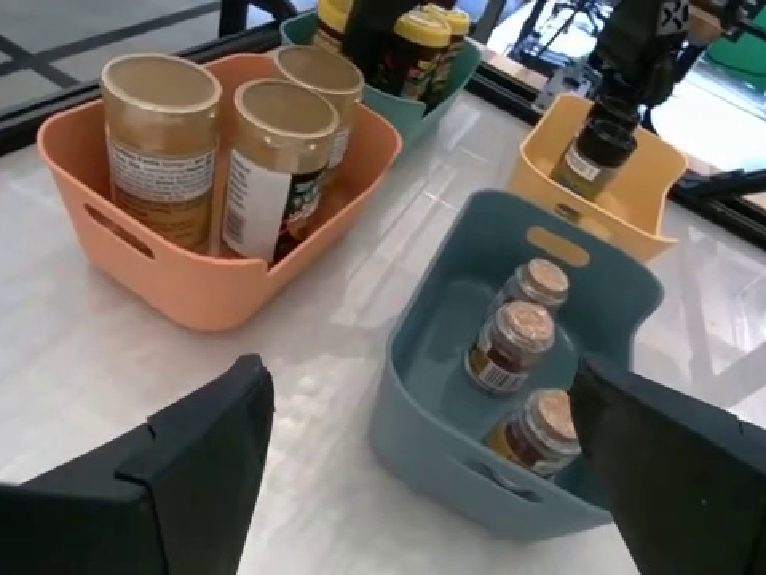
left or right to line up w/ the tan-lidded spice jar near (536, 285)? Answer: right
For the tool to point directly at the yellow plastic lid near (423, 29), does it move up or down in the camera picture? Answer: up
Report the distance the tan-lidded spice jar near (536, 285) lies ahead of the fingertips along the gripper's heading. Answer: around 21.7 cm
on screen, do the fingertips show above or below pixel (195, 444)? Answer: above
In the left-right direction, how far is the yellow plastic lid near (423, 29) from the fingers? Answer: right by 3.1 cm
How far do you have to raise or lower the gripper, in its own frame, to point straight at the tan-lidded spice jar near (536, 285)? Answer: down by 5.3 cm
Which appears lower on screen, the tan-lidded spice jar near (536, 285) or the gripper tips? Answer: the gripper tips
